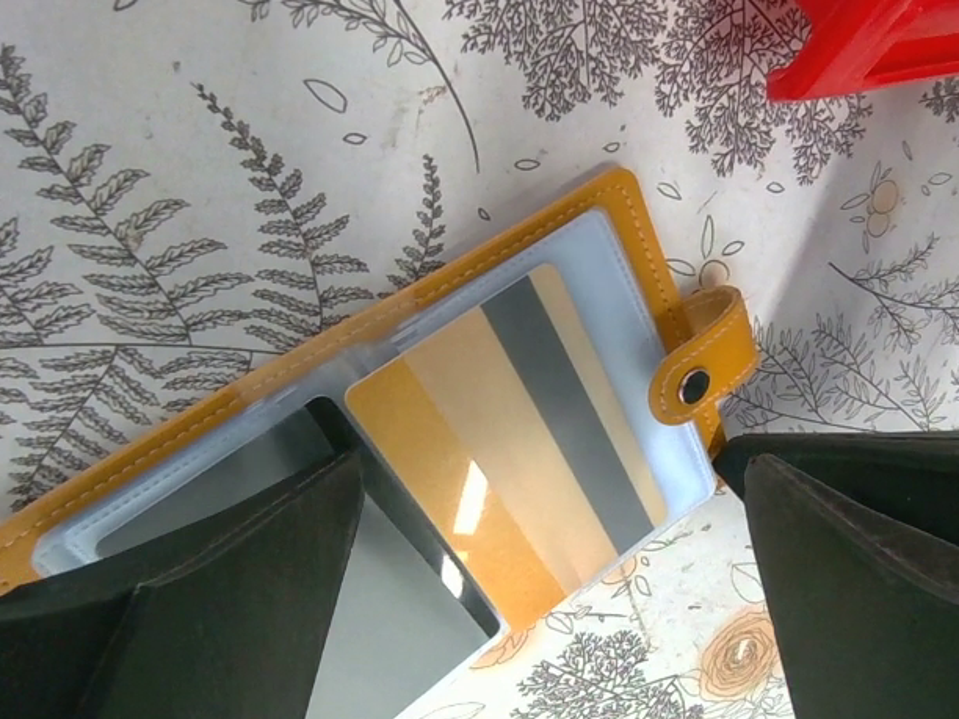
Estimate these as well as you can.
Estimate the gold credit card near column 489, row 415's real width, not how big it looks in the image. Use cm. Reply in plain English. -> The breadth of the gold credit card near column 489, row 415 is about 5.3 centimetres.
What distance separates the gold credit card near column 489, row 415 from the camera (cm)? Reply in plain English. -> The range from the camera to the gold credit card near column 489, row 415 is 15.4 centimetres.
